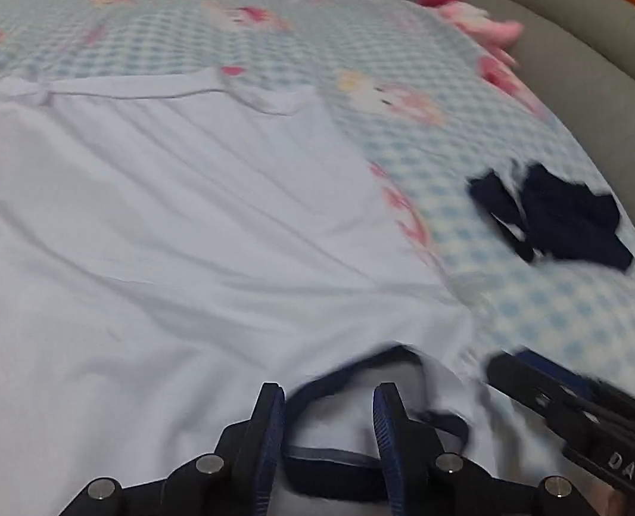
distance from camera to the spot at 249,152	11.1 in.
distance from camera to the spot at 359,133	15.8 in.
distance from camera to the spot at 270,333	7.1 in.
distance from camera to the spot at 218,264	8.0 in.
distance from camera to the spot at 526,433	7.6 in.
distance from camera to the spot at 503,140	18.7 in.
